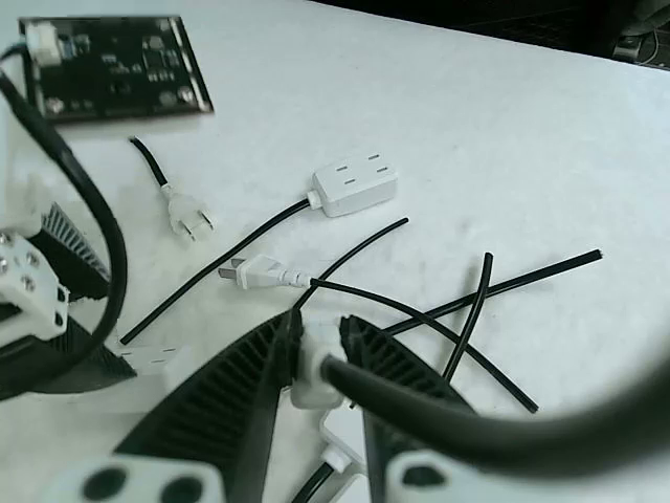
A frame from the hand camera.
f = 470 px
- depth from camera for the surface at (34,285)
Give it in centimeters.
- 13.6 cm
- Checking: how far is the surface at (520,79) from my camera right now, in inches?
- 14.7 in
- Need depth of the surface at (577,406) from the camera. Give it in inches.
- 8.8 in
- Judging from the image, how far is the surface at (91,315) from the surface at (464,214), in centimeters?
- 22.2 cm
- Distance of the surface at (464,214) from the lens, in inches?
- 11.6 in
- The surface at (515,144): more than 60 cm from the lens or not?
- Nope
